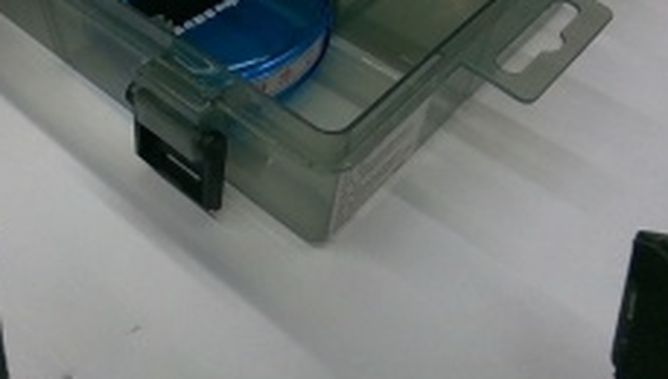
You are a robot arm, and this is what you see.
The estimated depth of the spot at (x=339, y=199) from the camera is 138 mm.
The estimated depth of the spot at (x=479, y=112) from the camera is 185 mm.
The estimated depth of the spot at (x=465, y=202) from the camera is 166 mm.
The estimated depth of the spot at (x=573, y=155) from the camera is 179 mm.
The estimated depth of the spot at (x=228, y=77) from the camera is 127 mm.
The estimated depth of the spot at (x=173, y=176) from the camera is 153 mm.
